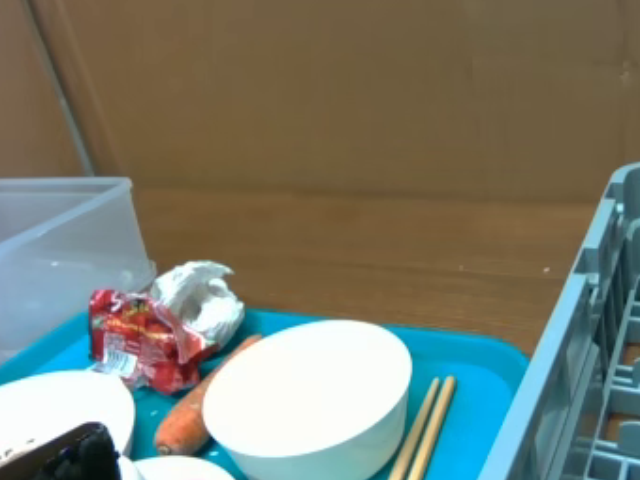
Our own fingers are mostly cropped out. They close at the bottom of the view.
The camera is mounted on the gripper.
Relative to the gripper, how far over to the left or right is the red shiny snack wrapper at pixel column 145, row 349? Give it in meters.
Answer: Left by 0.197 m
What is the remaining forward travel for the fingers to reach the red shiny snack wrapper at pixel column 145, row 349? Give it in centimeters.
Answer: ~30.5 cm
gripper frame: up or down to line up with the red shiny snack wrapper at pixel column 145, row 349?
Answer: Down
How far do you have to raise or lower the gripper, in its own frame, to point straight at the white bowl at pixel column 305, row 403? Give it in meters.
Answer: Down by 0.159 m
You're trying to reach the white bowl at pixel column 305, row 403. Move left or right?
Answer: Left
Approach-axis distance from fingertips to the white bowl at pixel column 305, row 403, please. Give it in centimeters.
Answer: ~20.2 cm
